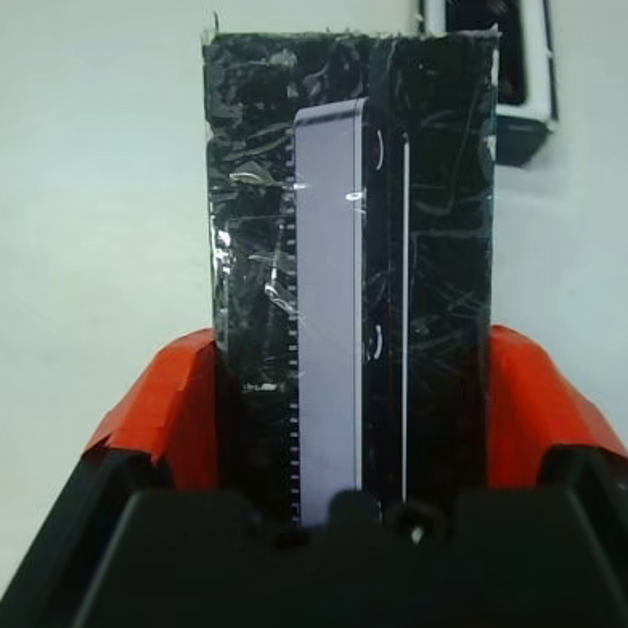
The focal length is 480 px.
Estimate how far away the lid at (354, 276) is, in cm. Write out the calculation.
Real size ≈ 6.3 cm
Opposite edges: (213, 279), (490, 275)
Size in the image = √((490 - 213)² + (279 - 275)²) = 277 px
Depth = focal length · real size / size in the image = 480 · 6.3 / 277 = 10.9 cm
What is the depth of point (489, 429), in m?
0.11
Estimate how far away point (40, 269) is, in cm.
15.5
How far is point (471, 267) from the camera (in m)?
0.11
